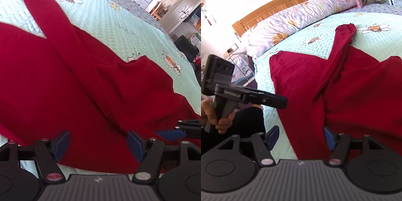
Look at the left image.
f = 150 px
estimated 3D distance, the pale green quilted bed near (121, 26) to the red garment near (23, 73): 46.5 centimeters
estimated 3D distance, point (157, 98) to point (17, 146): 26.0 centimeters
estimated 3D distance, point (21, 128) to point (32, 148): 4.7 centimeters
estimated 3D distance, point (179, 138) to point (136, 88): 11.5 centimeters
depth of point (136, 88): 26.3 centimeters
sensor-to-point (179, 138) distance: 20.6 centimeters
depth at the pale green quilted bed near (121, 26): 51.9 centimeters
